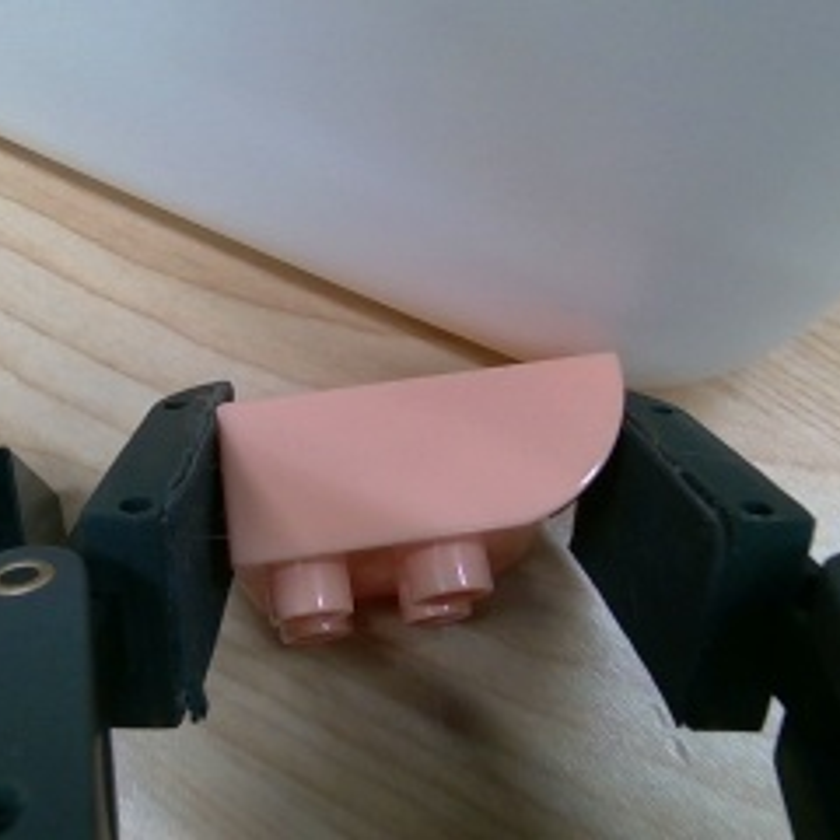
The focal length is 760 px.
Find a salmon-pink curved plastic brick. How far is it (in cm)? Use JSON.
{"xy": [397, 481], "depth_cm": 8.1}
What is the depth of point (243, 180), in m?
0.109
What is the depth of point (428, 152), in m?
0.085
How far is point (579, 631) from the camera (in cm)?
10.8
